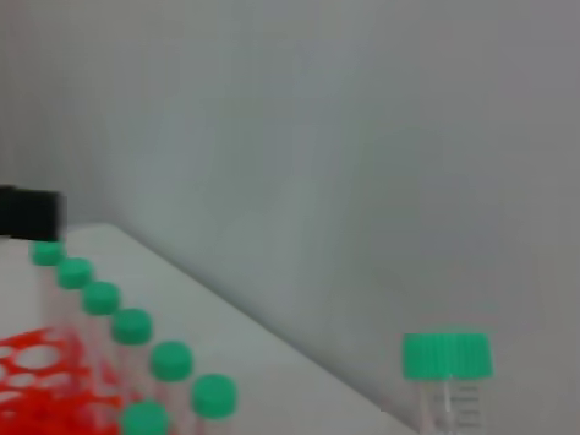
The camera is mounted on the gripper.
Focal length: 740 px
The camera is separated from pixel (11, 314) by 0.572 meters.
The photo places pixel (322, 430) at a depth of 0.490 meters.
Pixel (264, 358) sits 0.561 meters from the camera.
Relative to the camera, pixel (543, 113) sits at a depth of 0.398 meters.
